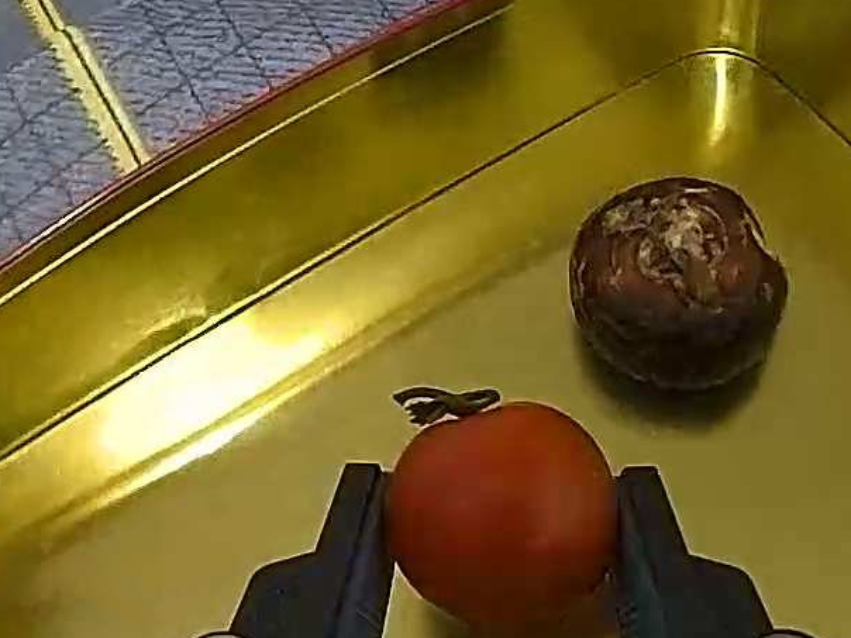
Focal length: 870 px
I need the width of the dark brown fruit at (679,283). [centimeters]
3.5 cm
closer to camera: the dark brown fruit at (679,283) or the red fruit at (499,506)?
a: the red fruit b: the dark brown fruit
a
